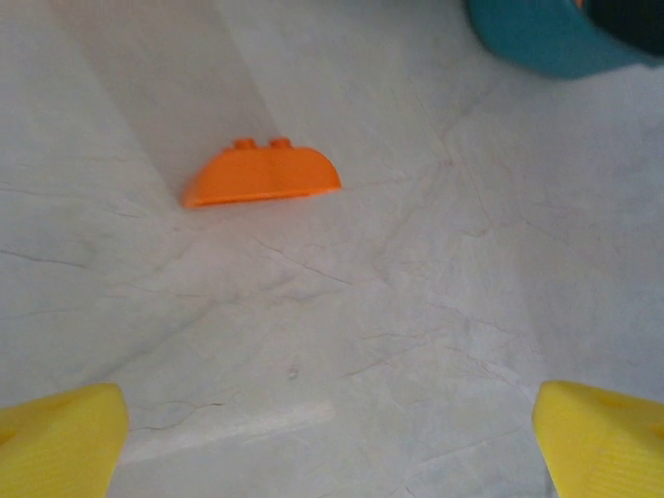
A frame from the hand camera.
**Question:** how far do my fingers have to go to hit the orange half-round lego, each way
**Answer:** left by 26 mm, up by 28 mm and forward by 90 mm

